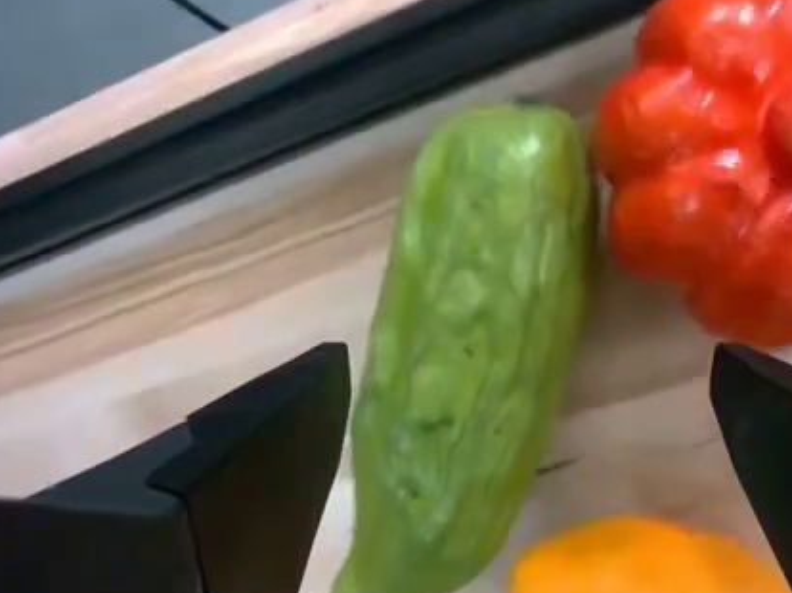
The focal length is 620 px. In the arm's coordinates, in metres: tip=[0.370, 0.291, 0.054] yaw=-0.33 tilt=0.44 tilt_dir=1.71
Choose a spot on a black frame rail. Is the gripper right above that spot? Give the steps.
Black frame rail: pixel (251, 109)
Where the gripper would land: (550, 364)
Gap right in the picture ≈ -0.082 m
Gap up in the picture ≈ 0.064 m
Picture right, in the arm's axes = (cos(yaw), sin(yaw)) = (cos(-0.33), sin(-0.33)) = (0.946, -0.324)
Picture up, in the arm's axes = (-sin(yaw), cos(yaw)) = (0.324, 0.946)
Move = gap right * picture right + gap up * picture up = -0.082 * (0.946, -0.324) + 0.064 * (0.324, 0.946) = (-0.057, 0.087) m
New position = tip + move = (0.370, 0.291) + (-0.057, 0.087) = (0.313, 0.378) m
Length of the move = sqrt((-0.057)^2 + 0.087^2) = 0.104 m
Lined up (within 0.02 m)? 0.104 >= 0.02, so no
